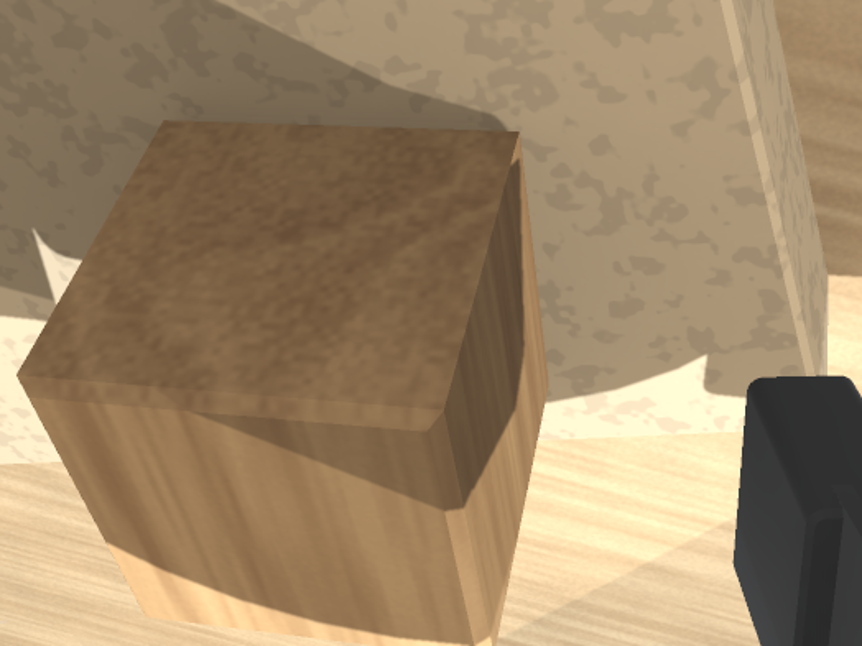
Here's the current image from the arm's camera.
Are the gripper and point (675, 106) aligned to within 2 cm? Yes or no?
No
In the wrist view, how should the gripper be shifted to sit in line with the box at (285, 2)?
Left 0.5 cm, up 3.8 cm
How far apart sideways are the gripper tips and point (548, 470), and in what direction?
Right 2.5 cm
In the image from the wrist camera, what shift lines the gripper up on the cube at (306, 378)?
Left 0.1 cm, up 1.5 cm
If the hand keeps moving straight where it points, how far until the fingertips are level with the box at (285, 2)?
2.0 cm
